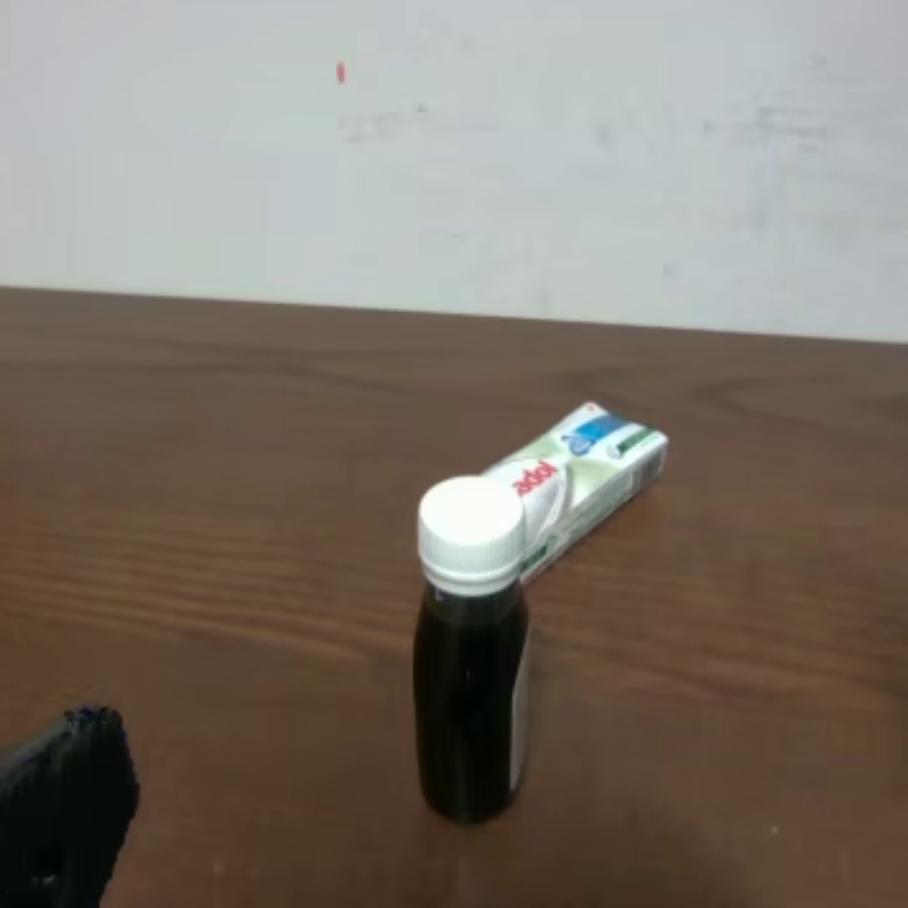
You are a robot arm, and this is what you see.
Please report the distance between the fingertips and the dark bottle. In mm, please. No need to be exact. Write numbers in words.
one hundred thirty-nine millimetres
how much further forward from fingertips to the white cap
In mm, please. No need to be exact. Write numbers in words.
one hundred twenty-two millimetres
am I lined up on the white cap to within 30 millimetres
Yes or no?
no
